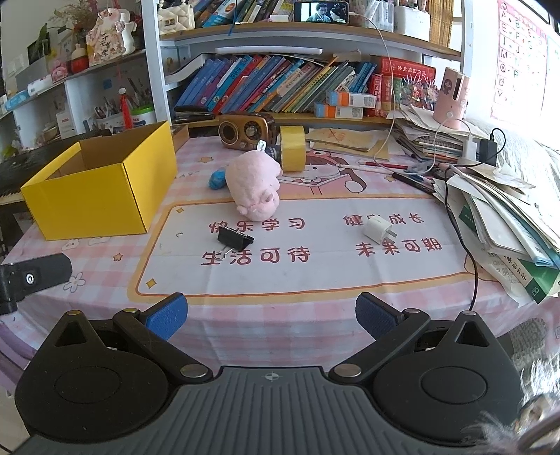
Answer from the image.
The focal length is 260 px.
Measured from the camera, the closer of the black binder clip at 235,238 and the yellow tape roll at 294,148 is the black binder clip.
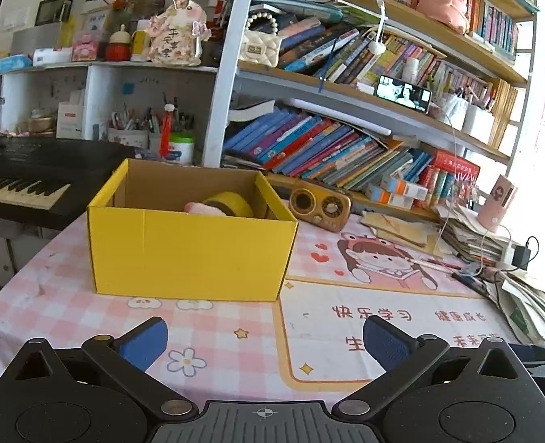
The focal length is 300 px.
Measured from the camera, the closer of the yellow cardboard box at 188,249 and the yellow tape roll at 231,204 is the yellow cardboard box.
